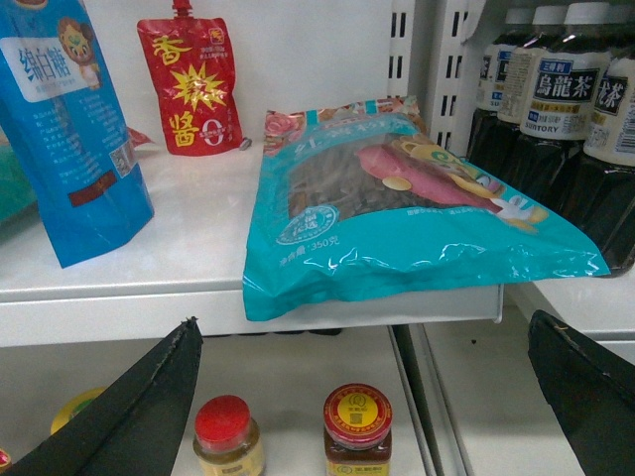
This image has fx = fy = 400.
The camera depth at the teal snack bag near (397,228) is 0.232 m.
The camera is separated from the red-lidded jar near (229,436) by 0.379 m.
Along the camera's viewing axis, the yellow-capped sauce jar near (357,431) is 0.385 m out.
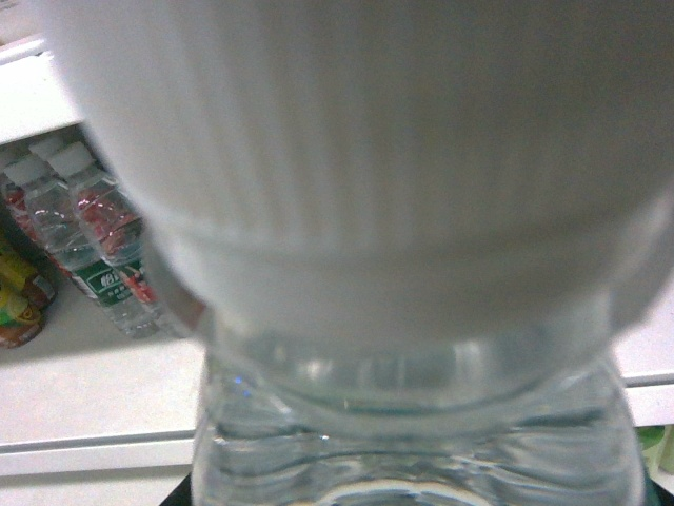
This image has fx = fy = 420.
The camera depth at pixel (201,65) is 0.172 m.
The camera is separated from pixel (197,56) by 0.170 m.
Along the camera's viewing axis, pixel (359,238) is 0.199 m out.
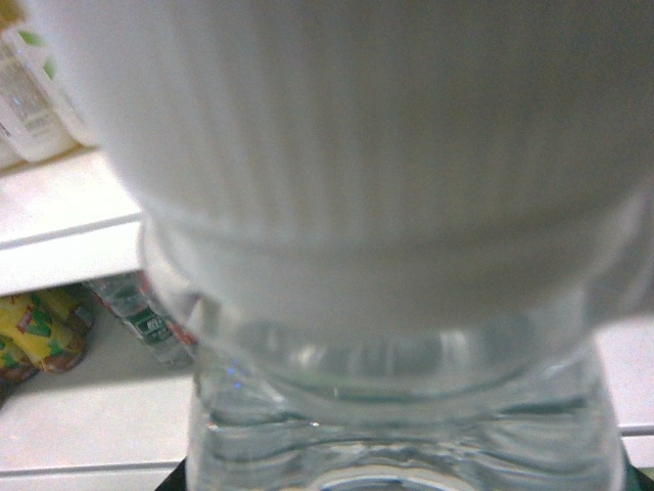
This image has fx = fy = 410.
The camera depth at pixel (613,32) is 0.152 m.
The camera is separated from pixel (636,126) by 0.174 m.
Along the camera's viewing axis, pixel (16,269) is 0.260 m out.
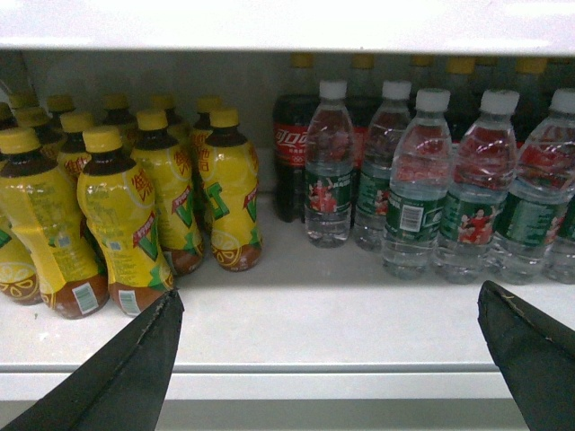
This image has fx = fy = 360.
The camera depth at pixel (171,287) is 0.402 m.
The camera is separated from pixel (521,131) by 0.393 m.
Along the camera's viewing axis, pixel (281,393) is 0.344 m out.
